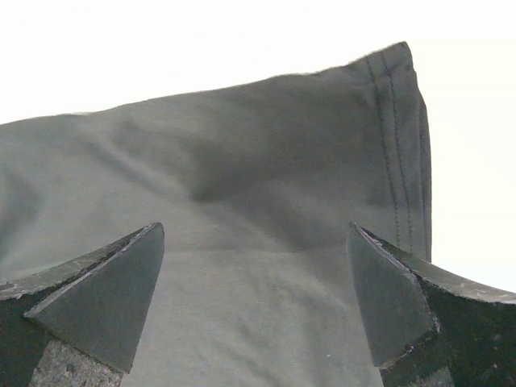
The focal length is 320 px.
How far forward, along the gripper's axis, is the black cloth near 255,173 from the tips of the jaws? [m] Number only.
0.033

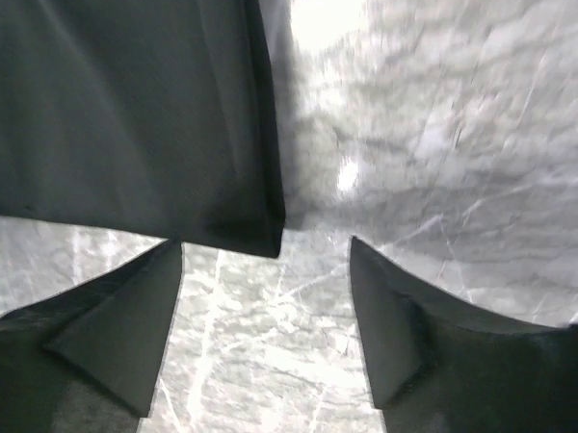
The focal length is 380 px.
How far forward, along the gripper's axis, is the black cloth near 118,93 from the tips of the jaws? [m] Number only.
0.070

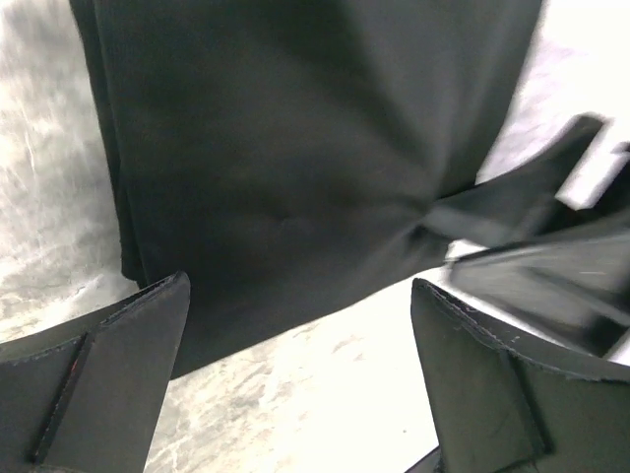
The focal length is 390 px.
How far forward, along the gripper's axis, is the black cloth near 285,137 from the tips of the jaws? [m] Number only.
0.070

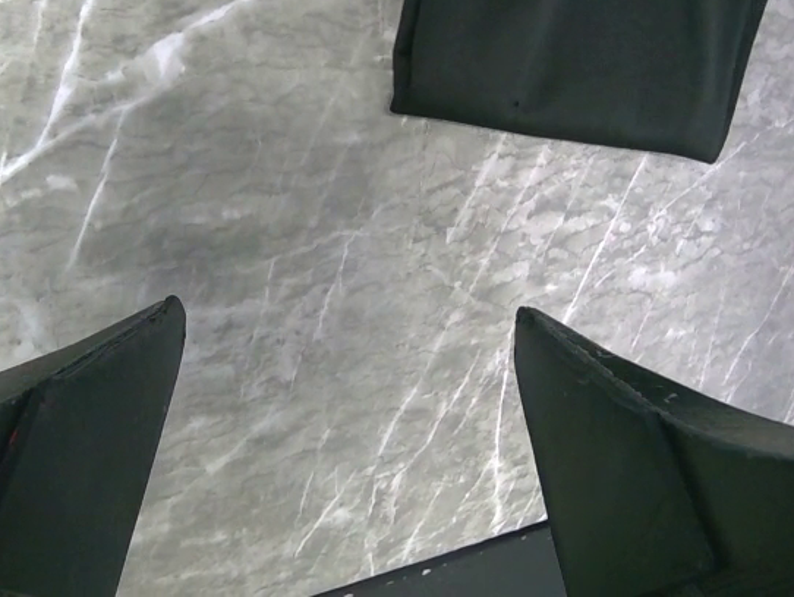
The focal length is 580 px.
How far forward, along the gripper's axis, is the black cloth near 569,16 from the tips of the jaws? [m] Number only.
0.172

